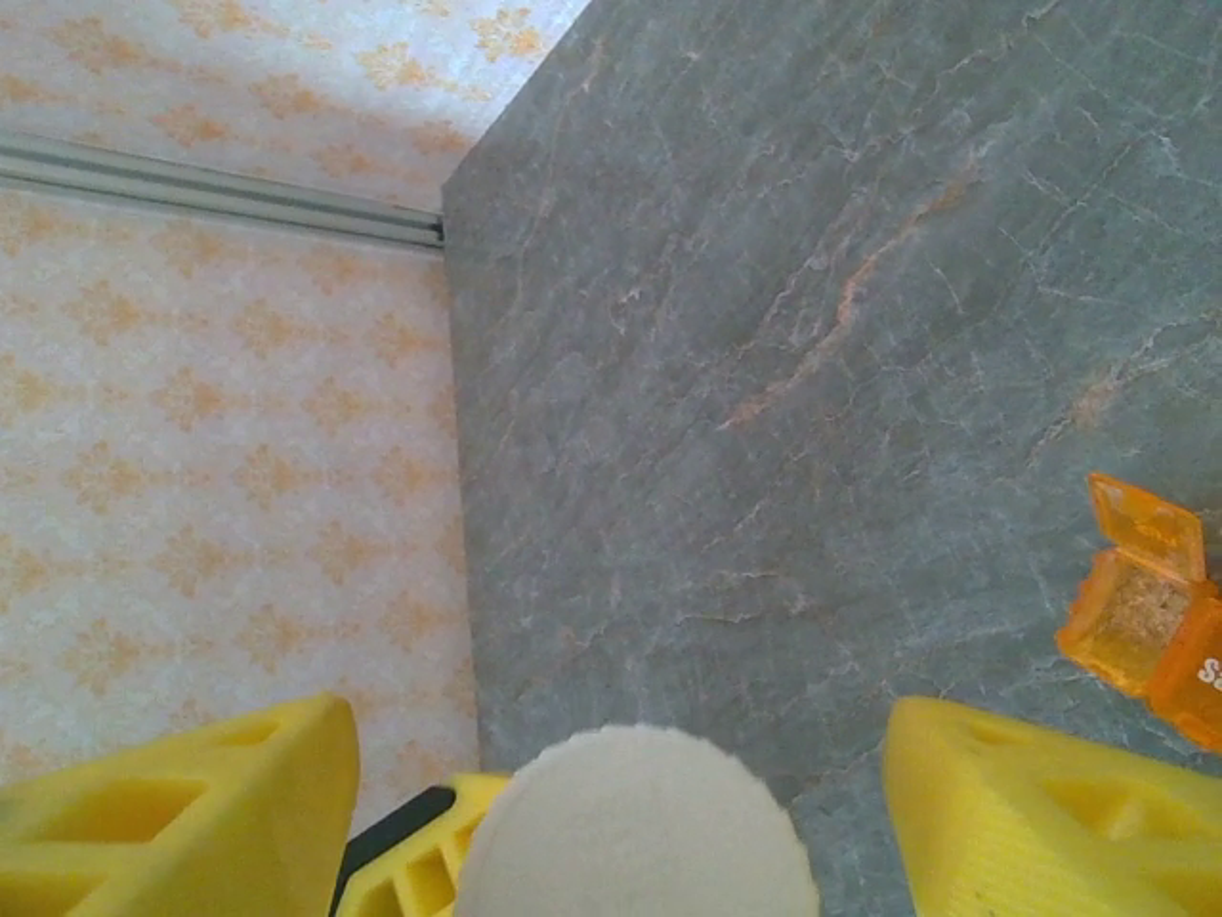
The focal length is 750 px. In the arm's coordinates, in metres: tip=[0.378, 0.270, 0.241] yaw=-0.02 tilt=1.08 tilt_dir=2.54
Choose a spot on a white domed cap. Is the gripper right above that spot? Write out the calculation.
White domed cap: at (631, 820)
Where the gripper would land: (621, 733)
Offset right in the image ≈ 0.007 m
Offset up in the image ≈ -0.007 m
Image right, in the arm's axes = (cos(yaw), sin(yaw)) = (cos(-0.02), sin(-0.02)) = (1.000, -0.020)
Image up, in the arm's axes = (-sin(yaw), cos(yaw)) = (0.020, 1.000)
Move = offset right × image right + offset up × image up = 0.007 × (1.000, -0.020) + (-0.007) × (0.020, 1.000) = (0.007, -0.007) m
New position = tip + move = (0.378, 0.270) + (0.007, -0.007) = (0.385, 0.263) m
Distance to move = √(0.007² + (-0.007)²) = 0.010 m
Lined up (within 0.02 m)? 0.010 < 0.02, so yes
